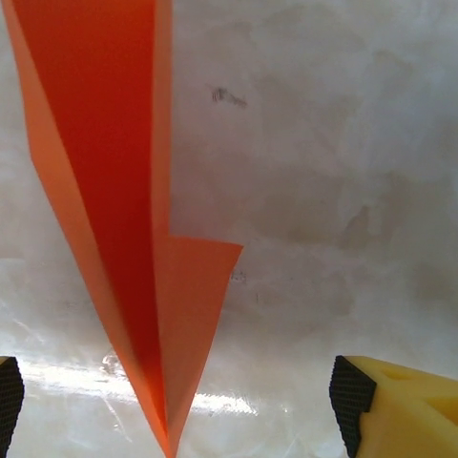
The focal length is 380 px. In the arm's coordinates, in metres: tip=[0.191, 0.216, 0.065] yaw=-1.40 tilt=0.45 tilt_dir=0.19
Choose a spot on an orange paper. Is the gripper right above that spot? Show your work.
Orange paper: at (93, 59)
Where the gripper would land: (178, 326)
Offset right in the image ~ -0.032 m
Offset up in the image ~ 0.103 m
Image right, in the arm's axes = (cos(yaw), sin(yaw)) = (cos(-1.40), sin(-1.40)) = (0.170, -0.985)
Image up, in the arm's axes = (-sin(yaw), cos(yaw)) = (0.985, 0.170)
Move = offset right * image right + offset up * image up = -0.032 * (0.170, -0.985) + 0.103 * (0.985, 0.170) = (0.096, 0.049) m
Target = tip + move = (0.191, 0.216) + (0.096, 0.049) = (0.287, 0.265) m
Length of the move = sqrt(0.096**2 + 0.049**2) = 0.108 m
Lined up (within 0.02 m)? 0.108 >= 0.02, so no
